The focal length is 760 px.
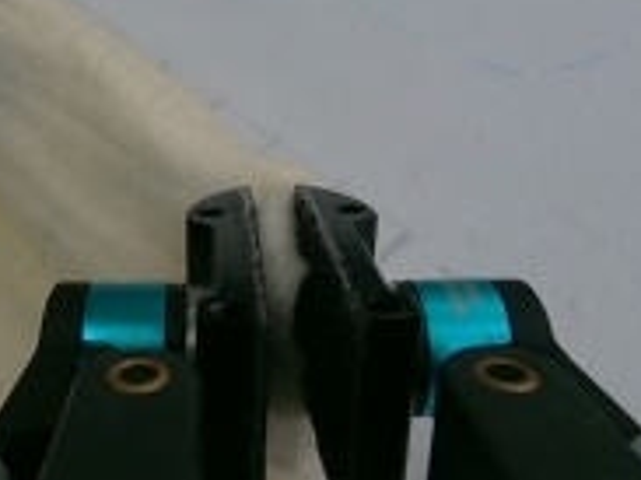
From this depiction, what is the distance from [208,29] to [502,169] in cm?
8.7

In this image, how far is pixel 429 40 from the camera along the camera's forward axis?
218 millimetres

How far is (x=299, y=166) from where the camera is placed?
0.600 feet

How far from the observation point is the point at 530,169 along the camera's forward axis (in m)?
0.193

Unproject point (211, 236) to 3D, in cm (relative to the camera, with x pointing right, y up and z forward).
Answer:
(-1.3, 0.0, 9.2)

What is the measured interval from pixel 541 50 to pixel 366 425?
168 mm

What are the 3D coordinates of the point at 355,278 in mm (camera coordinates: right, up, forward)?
(3, -4, 84)

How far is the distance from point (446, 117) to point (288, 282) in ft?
0.367

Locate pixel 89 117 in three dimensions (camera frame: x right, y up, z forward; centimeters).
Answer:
(-3.9, 2.1, 12.3)

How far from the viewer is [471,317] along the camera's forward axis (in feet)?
0.277

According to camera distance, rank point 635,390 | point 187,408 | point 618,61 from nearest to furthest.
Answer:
point 187,408 → point 635,390 → point 618,61

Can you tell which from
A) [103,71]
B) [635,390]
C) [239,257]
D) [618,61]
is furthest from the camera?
[618,61]

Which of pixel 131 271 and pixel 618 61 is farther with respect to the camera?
pixel 618 61

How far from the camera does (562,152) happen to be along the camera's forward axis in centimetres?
19.7

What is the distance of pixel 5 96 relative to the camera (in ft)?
0.448

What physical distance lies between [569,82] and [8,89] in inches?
5.78

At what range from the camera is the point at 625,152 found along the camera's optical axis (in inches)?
7.88

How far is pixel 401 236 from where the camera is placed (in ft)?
0.572

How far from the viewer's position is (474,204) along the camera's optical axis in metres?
0.183

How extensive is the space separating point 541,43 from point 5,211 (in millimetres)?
152

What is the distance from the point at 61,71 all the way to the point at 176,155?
0.031 metres

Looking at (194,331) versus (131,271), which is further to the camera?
(131,271)

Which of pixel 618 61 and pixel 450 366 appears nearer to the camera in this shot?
pixel 450 366
